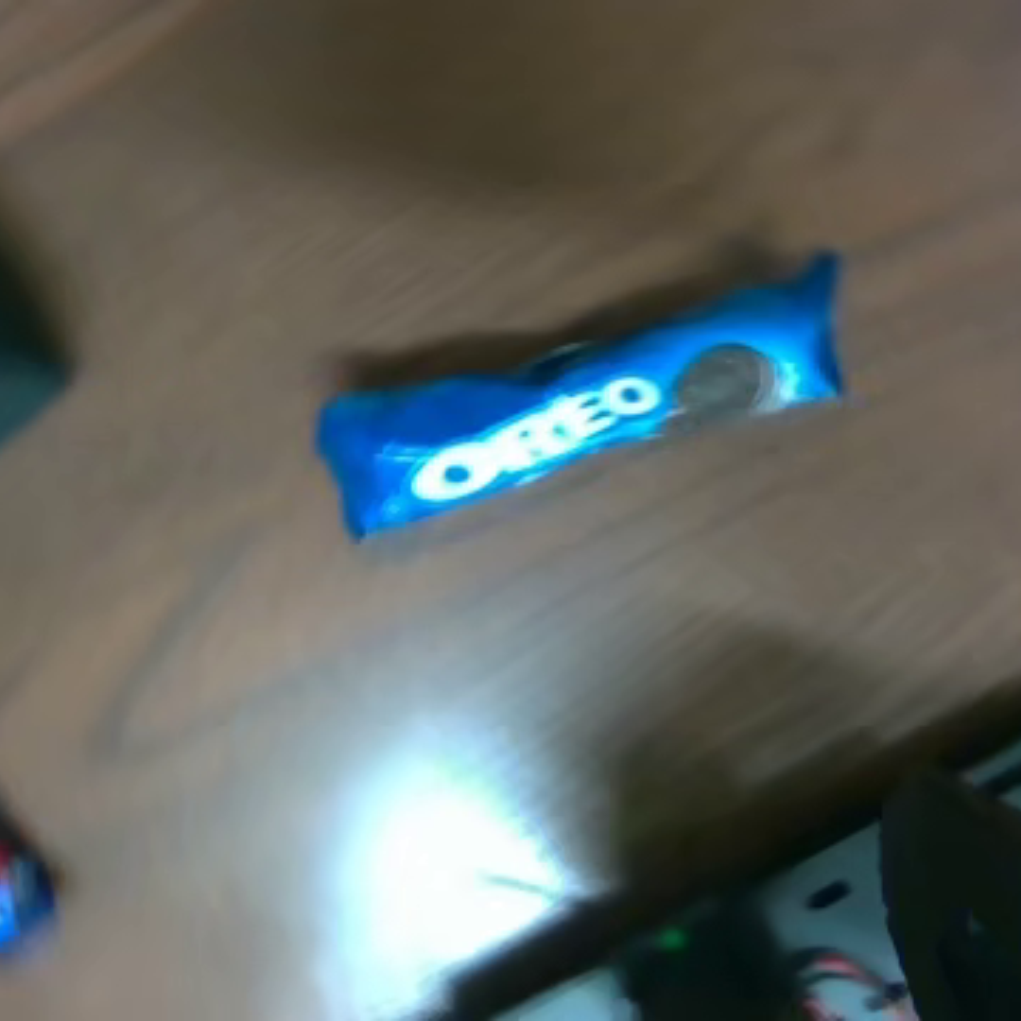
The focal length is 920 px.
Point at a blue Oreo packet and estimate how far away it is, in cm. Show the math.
Position in the image: (438, 443)
Edge pixels: (332, 472), (833, 325)
Span in pixels = √((833 − 332)² + (472 − 325)²) = 522 px
Real span ≈ 17.4 cm
Depth = focal length × real span ÷ span in pixels = 920 × 17.4 ÷ 522 = 30.7 cm
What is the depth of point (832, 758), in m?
0.34
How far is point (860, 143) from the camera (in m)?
0.34
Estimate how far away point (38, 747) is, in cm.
37.2
